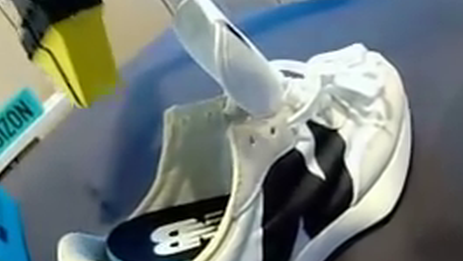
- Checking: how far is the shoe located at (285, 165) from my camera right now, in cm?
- Roughly 19.4 cm from the viewpoint.
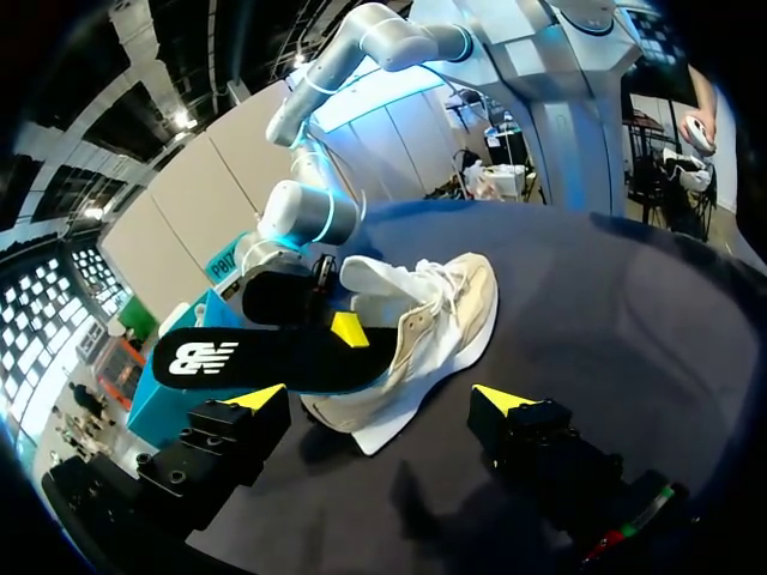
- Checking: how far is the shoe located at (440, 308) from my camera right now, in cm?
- Roughly 24.8 cm from the viewpoint.
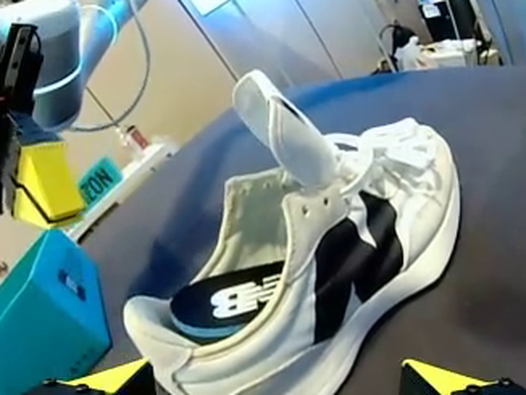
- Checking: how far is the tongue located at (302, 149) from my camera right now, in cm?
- Roughly 16.9 cm from the viewpoint.
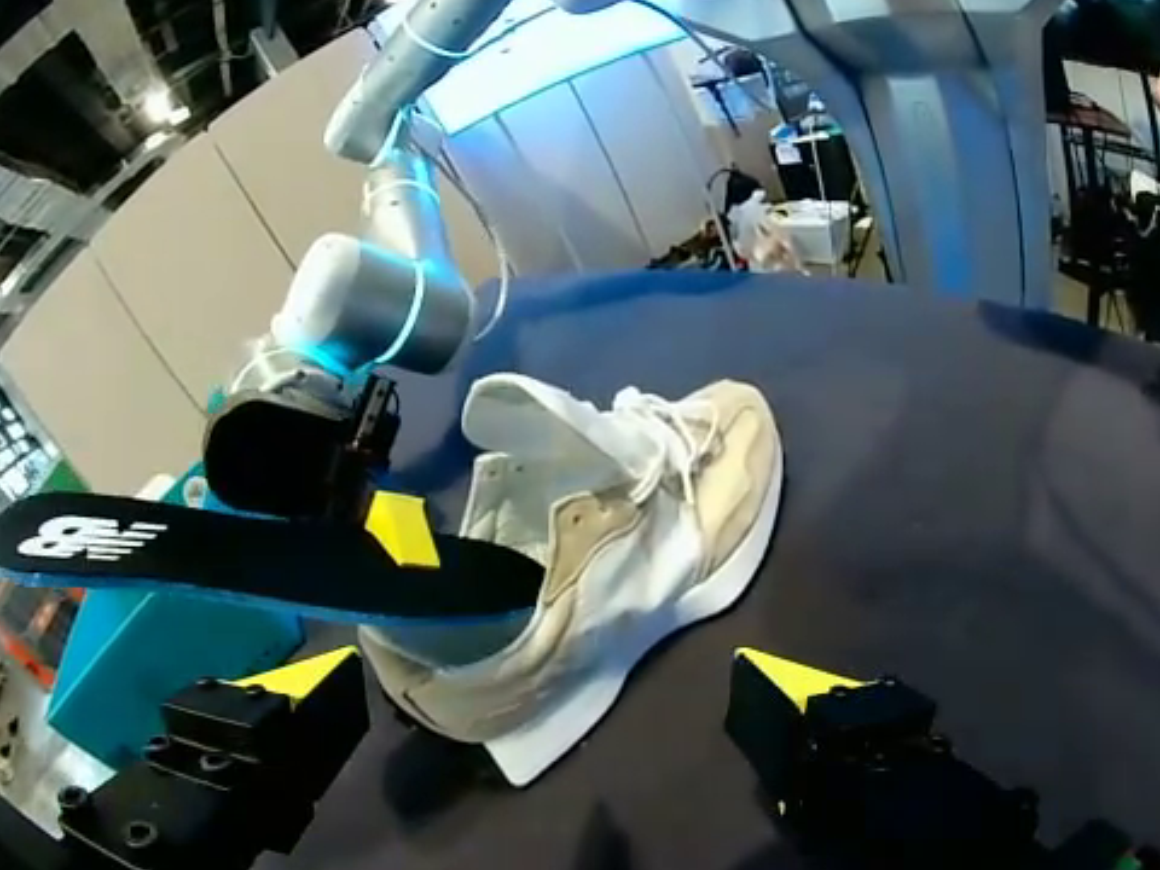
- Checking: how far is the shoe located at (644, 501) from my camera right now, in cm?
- Roughly 23.7 cm from the viewpoint.
